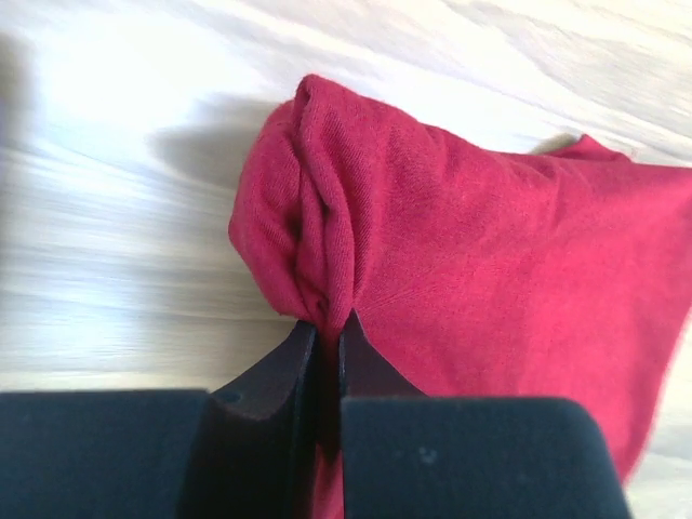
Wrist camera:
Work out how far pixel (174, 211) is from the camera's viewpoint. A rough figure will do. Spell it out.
Sixteen centimetres.

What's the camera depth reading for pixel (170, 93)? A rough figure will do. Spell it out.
Fifteen centimetres.

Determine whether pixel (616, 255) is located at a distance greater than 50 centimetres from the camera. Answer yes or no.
No.

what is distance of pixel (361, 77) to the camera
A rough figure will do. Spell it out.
Seventeen centimetres.

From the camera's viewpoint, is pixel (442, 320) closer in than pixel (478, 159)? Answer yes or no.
No.

